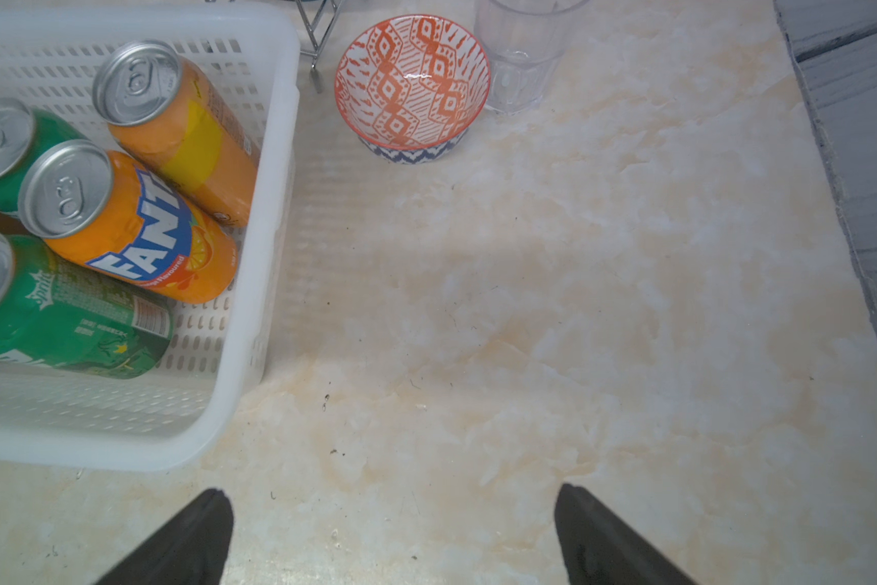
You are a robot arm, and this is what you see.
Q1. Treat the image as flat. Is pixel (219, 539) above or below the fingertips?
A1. Below

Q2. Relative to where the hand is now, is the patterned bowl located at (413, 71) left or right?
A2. Right

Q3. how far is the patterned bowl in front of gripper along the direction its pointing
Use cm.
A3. 28.1 cm

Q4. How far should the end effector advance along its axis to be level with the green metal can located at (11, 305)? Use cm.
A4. 8.2 cm

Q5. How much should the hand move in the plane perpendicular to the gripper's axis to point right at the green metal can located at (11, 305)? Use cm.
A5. Left: 18.8 cm, up: 0.9 cm

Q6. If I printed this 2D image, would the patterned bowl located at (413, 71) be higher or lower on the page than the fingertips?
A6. Higher

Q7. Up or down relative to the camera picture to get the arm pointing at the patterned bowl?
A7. Up

